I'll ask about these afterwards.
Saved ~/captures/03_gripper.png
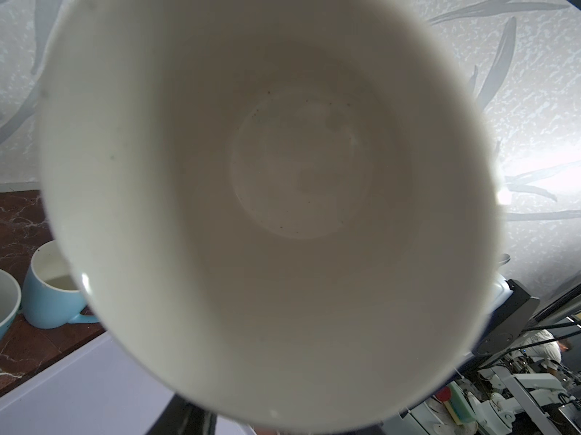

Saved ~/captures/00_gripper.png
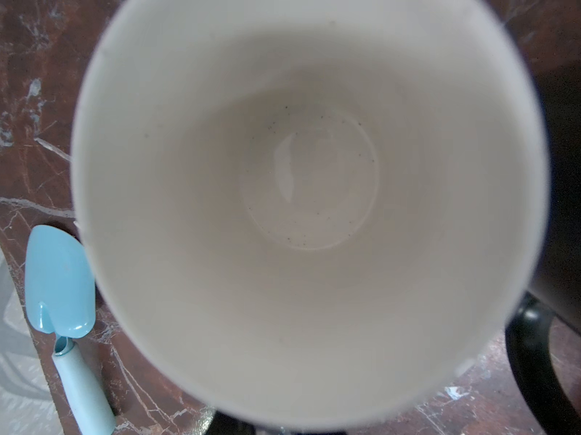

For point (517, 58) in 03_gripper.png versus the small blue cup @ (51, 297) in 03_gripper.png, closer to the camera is the small blue cup @ (51, 297) in 03_gripper.png.
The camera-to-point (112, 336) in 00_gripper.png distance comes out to 8.3 inches.
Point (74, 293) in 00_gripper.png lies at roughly 7.2 inches from the camera.
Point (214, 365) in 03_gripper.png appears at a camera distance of 2.5 inches.
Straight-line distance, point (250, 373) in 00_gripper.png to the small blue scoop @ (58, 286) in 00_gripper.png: 8.4 inches.
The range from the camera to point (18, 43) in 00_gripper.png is 5.8 inches.
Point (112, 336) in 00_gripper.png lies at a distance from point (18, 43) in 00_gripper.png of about 8.4 inches.
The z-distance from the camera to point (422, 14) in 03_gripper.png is 26.4 inches.
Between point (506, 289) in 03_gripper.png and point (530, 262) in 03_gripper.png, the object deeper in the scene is point (530, 262) in 03_gripper.png.
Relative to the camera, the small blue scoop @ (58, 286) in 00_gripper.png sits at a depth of 7.2 inches.
